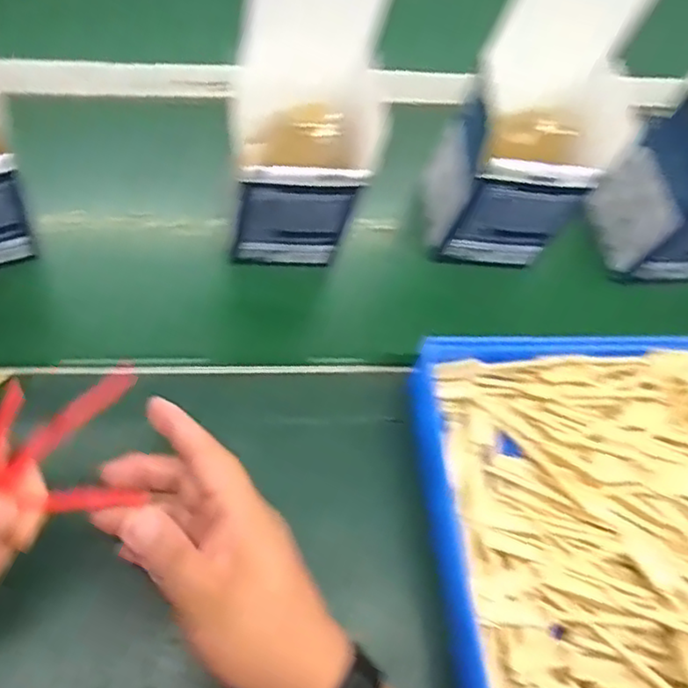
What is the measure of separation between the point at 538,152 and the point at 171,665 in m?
0.412

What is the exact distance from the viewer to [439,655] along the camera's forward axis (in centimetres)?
38.0

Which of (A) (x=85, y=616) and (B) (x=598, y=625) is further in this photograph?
(B) (x=598, y=625)

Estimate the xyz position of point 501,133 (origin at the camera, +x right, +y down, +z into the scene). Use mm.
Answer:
(100, -142, 485)

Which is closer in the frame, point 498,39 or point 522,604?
point 522,604

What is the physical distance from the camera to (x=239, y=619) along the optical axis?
270mm

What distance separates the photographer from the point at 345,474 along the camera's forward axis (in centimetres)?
40.6

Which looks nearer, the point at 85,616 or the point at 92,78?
the point at 85,616

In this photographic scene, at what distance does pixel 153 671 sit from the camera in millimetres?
333

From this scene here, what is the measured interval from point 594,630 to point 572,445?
11.0 centimetres

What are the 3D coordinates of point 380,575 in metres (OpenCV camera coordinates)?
(0.019, 0.142, 0.393)

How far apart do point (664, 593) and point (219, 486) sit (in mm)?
265

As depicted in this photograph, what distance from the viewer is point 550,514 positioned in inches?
16.51

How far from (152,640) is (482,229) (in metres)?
0.355

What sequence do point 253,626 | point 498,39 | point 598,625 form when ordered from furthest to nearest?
point 498,39, point 598,625, point 253,626

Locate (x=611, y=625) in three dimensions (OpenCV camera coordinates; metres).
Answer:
(0.143, 0.158, 0.384)

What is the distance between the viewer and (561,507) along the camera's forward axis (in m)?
0.419

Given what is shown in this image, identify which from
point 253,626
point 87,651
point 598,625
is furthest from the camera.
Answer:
point 598,625

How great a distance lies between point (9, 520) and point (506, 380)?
0.331 m

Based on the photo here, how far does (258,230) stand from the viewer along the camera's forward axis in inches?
17.76

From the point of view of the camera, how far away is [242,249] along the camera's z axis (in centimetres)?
47.2

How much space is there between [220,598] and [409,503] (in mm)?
174

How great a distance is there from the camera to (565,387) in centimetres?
46.3
